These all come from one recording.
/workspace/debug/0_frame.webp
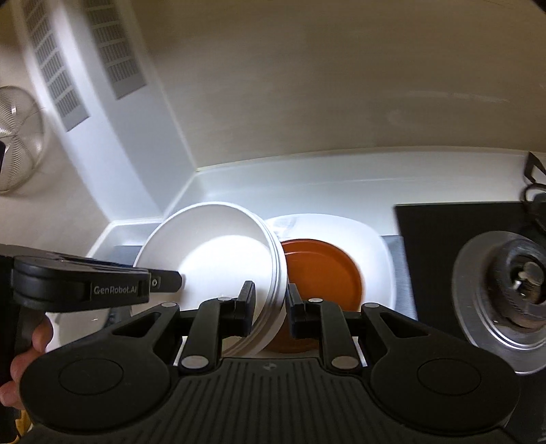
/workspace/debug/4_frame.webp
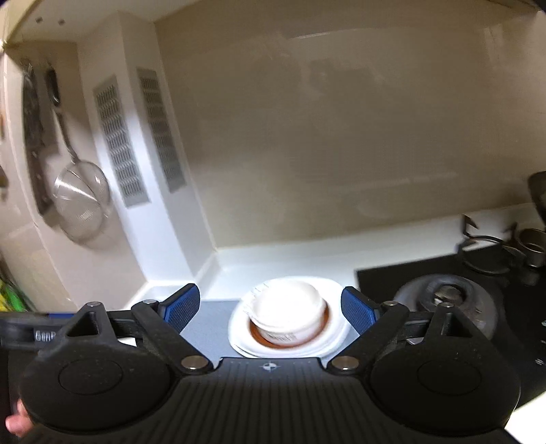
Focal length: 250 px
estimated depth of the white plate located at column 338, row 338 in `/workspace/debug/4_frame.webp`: 36.4 centimetres
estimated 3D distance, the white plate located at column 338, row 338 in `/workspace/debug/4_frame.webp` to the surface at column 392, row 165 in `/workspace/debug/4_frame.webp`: 41.1 centimetres
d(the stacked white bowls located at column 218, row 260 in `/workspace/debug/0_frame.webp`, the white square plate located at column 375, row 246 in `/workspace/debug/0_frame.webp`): 19.1 centimetres
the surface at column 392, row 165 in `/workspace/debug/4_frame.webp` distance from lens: 54.2 centimetres
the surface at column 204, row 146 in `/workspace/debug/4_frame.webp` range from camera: 60.4 centimetres
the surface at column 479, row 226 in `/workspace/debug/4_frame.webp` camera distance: 51.4 centimetres
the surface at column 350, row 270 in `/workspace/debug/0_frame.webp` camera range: 28.5 centimetres
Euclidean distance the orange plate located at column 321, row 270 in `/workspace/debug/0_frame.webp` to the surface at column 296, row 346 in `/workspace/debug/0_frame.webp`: 10.5 centimetres
